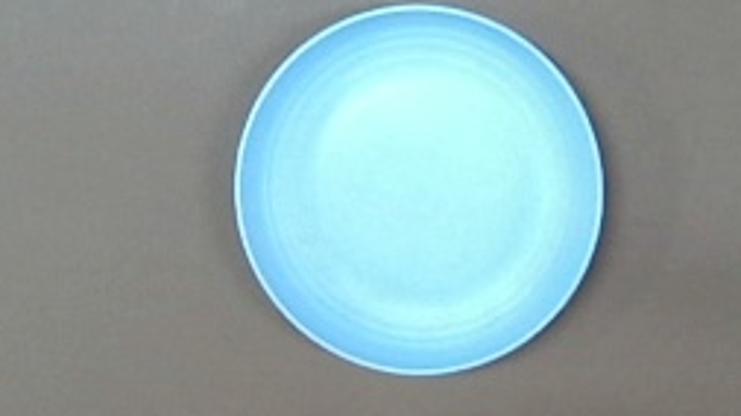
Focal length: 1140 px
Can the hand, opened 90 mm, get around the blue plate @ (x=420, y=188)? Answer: No
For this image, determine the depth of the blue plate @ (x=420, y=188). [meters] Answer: 0.634 m
